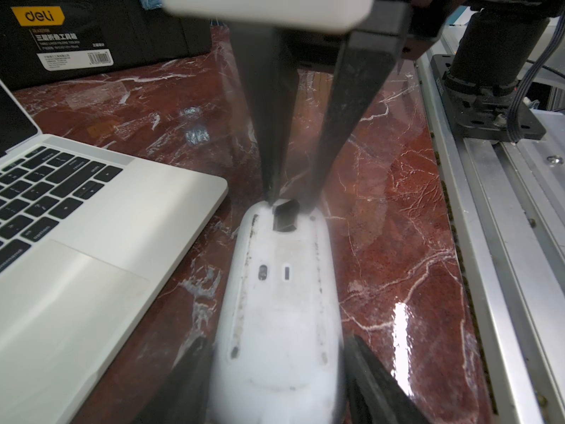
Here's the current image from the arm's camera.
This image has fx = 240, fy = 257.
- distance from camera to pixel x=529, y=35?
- 22.1 cm
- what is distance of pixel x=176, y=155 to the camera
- 22.0 cm
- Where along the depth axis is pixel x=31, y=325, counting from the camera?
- 11.5 cm
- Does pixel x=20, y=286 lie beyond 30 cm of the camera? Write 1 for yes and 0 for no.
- 0
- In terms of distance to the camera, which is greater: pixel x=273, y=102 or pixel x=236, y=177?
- pixel x=236, y=177
